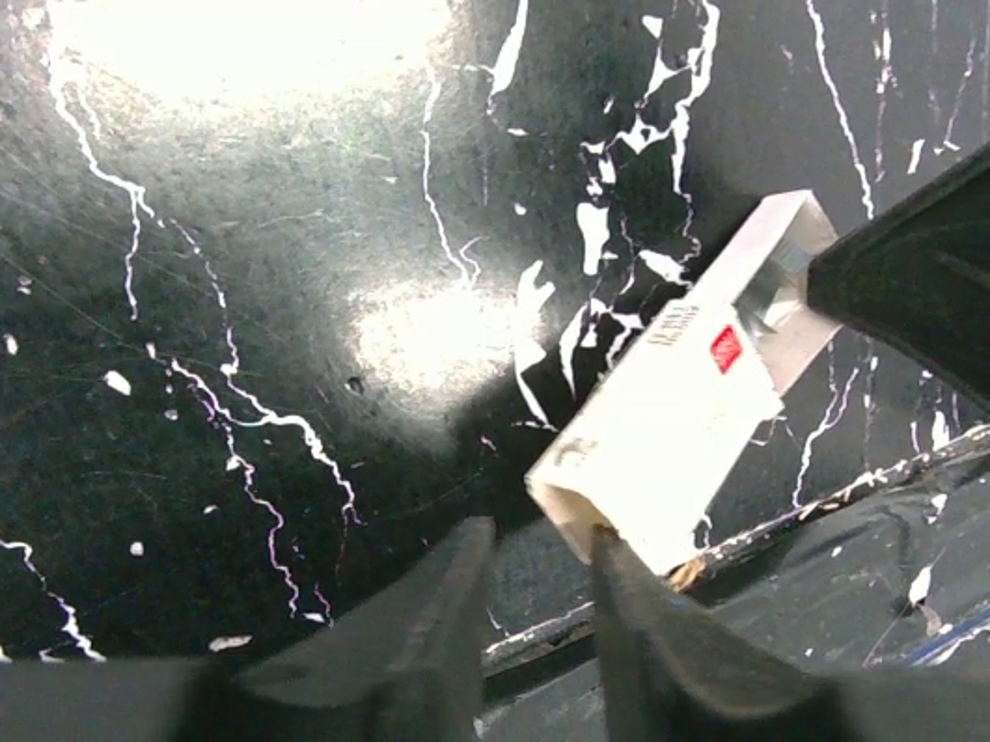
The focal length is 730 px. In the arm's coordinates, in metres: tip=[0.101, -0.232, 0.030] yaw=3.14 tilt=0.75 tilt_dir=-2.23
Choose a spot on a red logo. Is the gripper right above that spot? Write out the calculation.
Red logo: pixel (724, 349)
Spot straight below the gripper: (503, 515)
Error right in the image ~ 0.037 m
Error up in the image ~ 0.038 m
Image right, in the arm's axes = (cos(yaw), sin(yaw)) = (cos(3.14), sin(3.14)) = (-1.000, 0.002)
Image up, in the arm's axes = (-sin(yaw), cos(yaw)) = (-0.002, -1.000)
Move = error right * image right + error up * image up = 0.037 * (-1.000, 0.002) + 0.038 * (-0.002, -1.000) = (-0.037, -0.038) m
New position = tip + move = (0.101, -0.232) + (-0.037, -0.038) = (0.064, -0.270) m
Length of the move = sqrt((-0.037)**2 + (-0.038)**2) = 0.053 m
Lined up (within 0.02 m)? 0.053 >= 0.02, so no
